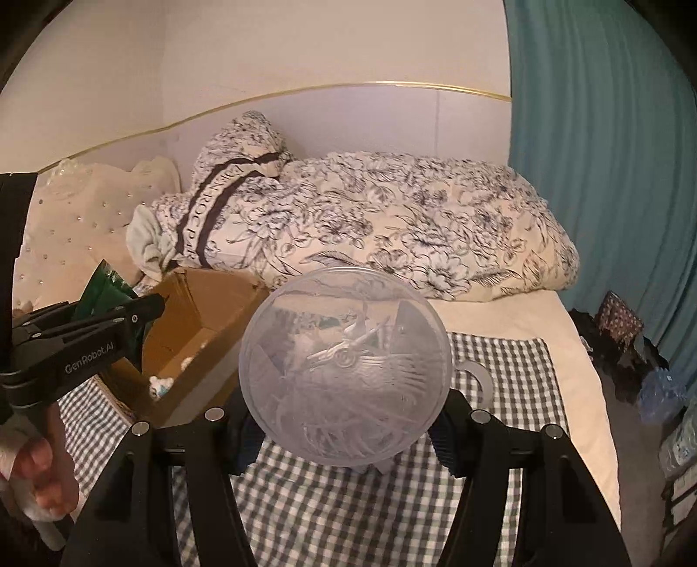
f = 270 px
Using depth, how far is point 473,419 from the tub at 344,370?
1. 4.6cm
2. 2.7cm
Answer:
1
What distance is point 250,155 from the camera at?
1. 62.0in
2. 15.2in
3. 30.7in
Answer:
3
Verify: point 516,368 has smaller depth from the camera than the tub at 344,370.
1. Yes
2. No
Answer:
2
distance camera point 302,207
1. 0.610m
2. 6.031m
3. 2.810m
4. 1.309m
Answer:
1
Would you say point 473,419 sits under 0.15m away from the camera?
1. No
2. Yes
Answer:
2
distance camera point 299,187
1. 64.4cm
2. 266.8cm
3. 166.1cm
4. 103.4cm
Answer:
1
